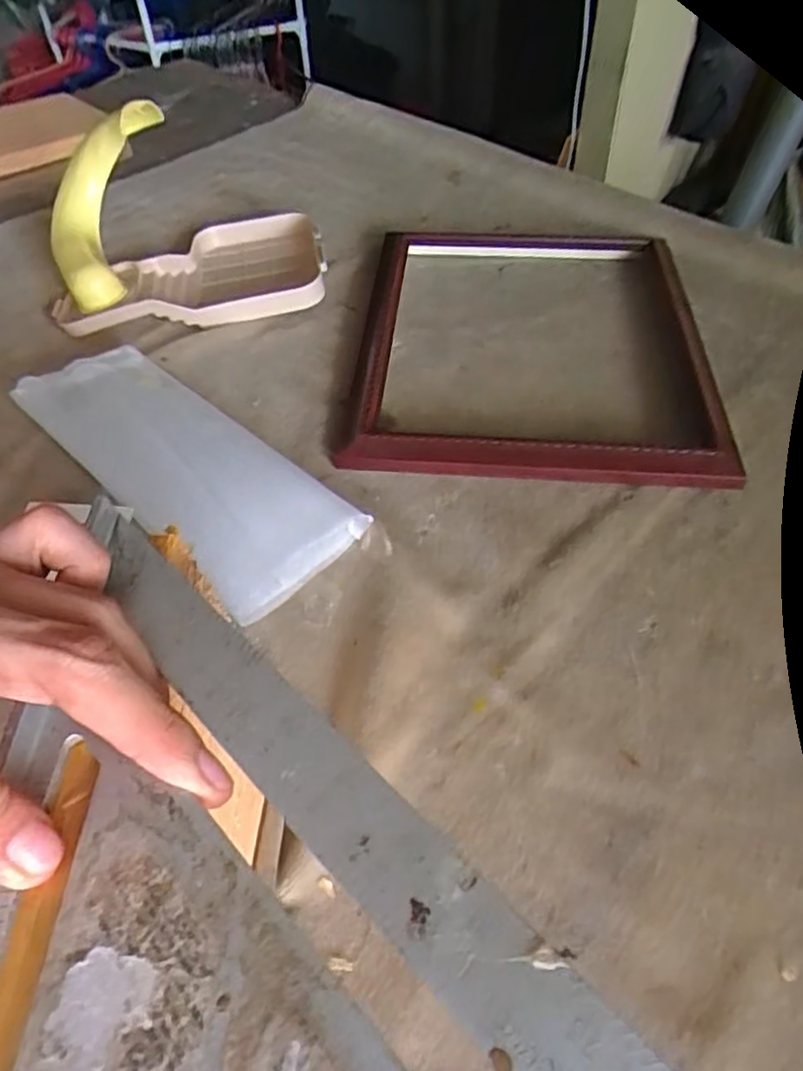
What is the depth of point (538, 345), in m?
0.510
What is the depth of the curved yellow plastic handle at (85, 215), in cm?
54.4
